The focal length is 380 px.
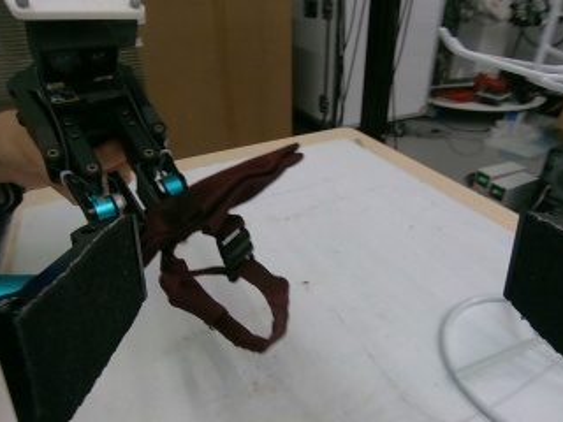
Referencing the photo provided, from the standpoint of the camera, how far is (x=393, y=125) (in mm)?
2567

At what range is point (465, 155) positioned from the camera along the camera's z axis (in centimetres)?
229.9

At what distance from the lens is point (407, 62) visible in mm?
2382

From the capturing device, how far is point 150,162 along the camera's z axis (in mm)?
220

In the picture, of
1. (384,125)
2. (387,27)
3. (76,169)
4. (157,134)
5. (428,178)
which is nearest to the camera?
(76,169)

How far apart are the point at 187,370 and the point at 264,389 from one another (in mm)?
61

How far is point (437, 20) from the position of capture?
233.4cm

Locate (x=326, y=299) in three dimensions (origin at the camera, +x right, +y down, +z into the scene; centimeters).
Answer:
(4.1, 8.1, 34.7)

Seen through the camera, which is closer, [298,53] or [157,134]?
[157,134]

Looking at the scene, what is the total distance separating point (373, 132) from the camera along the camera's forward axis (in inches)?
59.16

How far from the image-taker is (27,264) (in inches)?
15.85

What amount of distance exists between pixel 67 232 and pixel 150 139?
0.29m

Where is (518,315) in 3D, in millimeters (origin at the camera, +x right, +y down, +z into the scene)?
(202, 89, 324)

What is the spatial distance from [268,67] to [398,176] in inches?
63.25

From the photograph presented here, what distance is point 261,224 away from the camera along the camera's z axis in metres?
0.46

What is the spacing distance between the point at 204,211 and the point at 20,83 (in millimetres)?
151

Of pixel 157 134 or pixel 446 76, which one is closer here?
pixel 157 134

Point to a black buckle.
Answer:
(234, 248)
